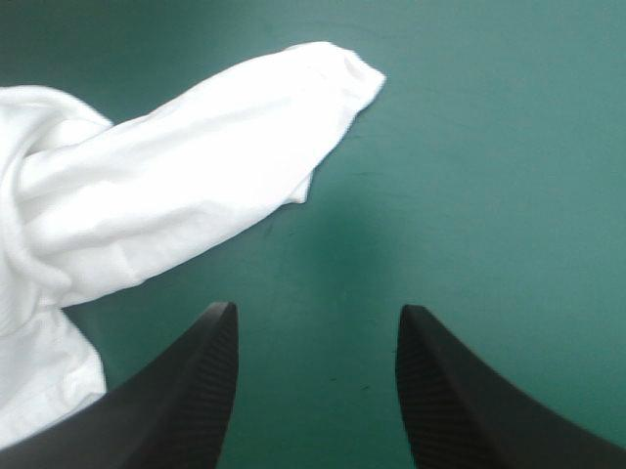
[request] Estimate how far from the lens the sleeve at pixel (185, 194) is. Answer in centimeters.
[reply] roughly 28.0 cm
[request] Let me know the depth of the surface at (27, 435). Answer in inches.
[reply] roughly 11.5 in
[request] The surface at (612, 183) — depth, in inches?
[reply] roughly 10.7 in
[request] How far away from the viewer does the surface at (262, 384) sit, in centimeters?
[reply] roughly 28.8 cm
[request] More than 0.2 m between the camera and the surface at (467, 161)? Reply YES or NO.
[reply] YES
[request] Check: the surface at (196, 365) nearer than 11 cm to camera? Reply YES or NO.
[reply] YES
